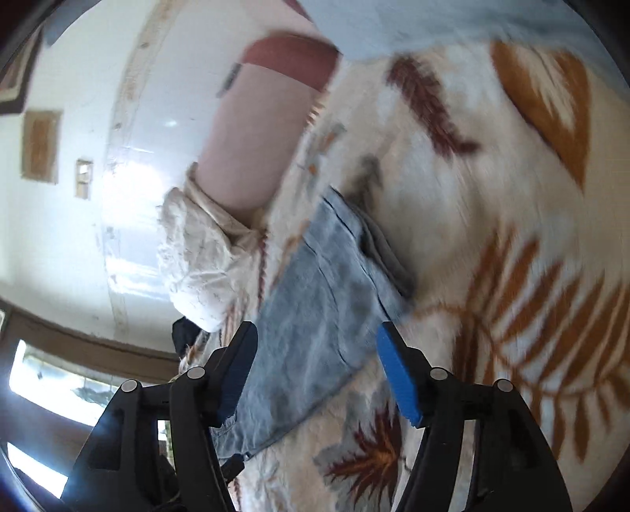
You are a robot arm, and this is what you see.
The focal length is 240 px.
What is the distance between the camera and the spot at (x=209, y=256) (metres)?
=> 0.540 m
Give the depth of the spot at (x=267, y=269) relative to the camera. Give it in metres.
=> 0.453 m
How much distance separates the camera from the spot at (x=117, y=255) (metres)?
=> 0.856 m
